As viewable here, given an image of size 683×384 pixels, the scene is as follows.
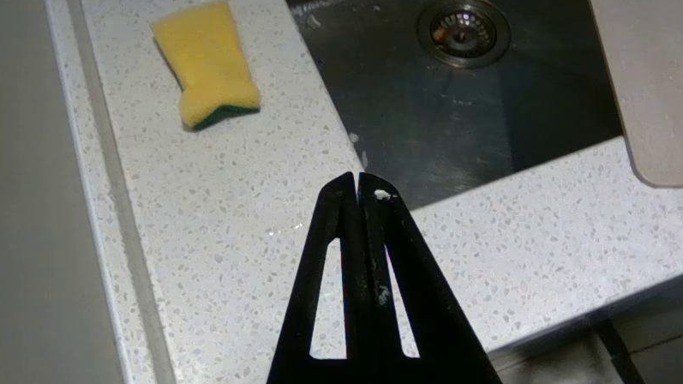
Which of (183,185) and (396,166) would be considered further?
(396,166)

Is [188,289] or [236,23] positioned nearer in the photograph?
[188,289]

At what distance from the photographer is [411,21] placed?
0.73 meters

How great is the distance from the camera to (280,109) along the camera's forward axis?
1.300 feet

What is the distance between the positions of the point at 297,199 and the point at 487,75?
0.41 m

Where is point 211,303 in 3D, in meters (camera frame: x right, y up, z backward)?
(-0.080, -0.068, -0.333)

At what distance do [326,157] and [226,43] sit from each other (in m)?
0.11

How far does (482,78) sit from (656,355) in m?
0.62

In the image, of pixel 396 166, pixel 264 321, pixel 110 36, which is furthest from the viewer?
pixel 396 166

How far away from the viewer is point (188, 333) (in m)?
0.32

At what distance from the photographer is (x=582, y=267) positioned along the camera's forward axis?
353mm

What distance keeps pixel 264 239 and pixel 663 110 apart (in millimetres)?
296

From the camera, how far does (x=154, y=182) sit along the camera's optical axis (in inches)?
14.52

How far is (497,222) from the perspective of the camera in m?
0.36

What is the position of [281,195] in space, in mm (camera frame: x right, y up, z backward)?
(-41, -2, -367)

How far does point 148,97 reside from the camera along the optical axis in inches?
15.65

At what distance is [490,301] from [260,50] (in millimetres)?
242

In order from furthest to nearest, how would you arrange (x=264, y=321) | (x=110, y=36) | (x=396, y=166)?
(x=396, y=166), (x=110, y=36), (x=264, y=321)

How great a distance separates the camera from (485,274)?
1.140 ft

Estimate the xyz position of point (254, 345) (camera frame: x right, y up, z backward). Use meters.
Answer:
(-0.052, -0.090, -0.322)

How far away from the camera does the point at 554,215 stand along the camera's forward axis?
14.42 inches

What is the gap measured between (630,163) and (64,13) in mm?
414

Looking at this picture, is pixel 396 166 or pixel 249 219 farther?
pixel 396 166
